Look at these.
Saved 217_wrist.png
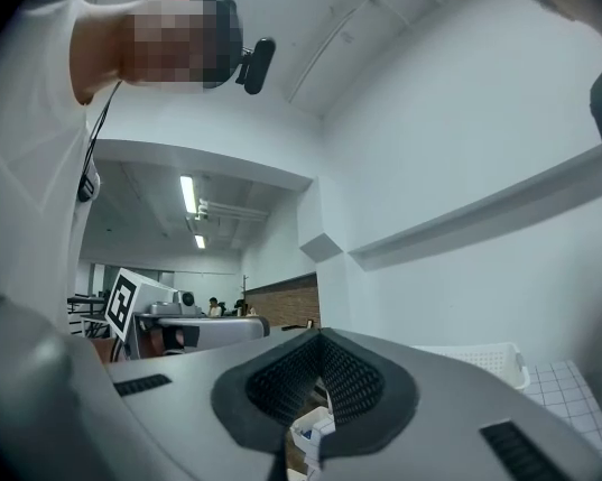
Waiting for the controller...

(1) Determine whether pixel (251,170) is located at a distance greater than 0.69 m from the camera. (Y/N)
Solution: Y
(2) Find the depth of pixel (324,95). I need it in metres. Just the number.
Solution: 1.49
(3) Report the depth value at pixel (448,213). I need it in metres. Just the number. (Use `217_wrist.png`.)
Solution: 0.59
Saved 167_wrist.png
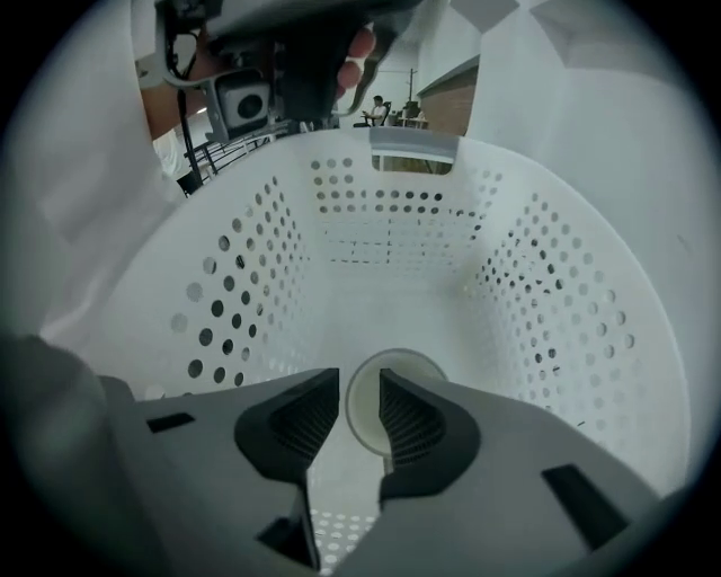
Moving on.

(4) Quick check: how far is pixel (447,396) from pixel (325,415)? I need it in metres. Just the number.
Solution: 0.07
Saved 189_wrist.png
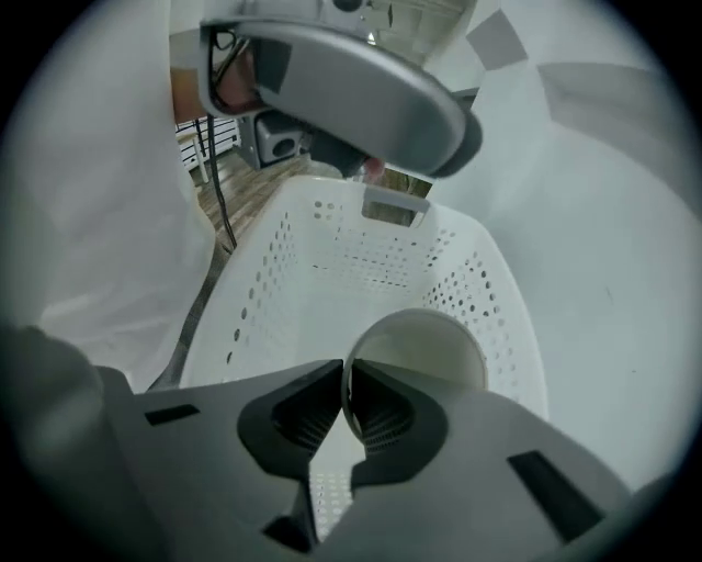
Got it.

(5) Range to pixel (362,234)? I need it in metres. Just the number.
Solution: 0.24
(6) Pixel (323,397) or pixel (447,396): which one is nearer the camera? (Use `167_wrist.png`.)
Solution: pixel (447,396)
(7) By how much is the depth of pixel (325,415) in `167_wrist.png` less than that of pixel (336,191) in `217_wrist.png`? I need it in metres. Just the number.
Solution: 1.28
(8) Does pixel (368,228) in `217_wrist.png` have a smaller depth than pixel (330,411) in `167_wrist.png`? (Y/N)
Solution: N
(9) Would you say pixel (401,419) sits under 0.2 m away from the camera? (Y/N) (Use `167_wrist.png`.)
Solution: Y
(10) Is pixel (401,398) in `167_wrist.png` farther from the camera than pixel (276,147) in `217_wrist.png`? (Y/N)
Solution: N
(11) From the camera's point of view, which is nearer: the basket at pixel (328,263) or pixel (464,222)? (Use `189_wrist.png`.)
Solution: pixel (464,222)
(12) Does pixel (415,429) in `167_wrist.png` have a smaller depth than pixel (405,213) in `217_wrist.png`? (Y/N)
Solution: Y
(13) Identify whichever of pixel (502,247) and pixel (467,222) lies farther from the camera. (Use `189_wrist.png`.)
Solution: pixel (502,247)
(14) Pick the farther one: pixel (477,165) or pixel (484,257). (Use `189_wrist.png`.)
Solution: pixel (477,165)
